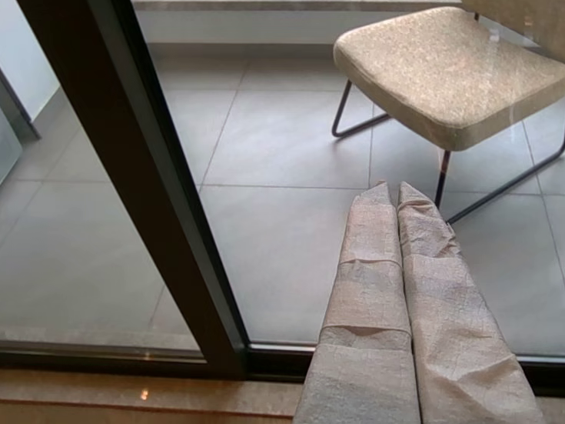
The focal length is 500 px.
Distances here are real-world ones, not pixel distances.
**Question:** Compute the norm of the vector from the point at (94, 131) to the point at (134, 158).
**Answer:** 0.06 m

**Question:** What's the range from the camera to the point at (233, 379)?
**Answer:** 1.28 m

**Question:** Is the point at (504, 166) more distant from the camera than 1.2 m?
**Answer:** yes

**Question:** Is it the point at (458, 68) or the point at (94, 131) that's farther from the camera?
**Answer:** the point at (458, 68)

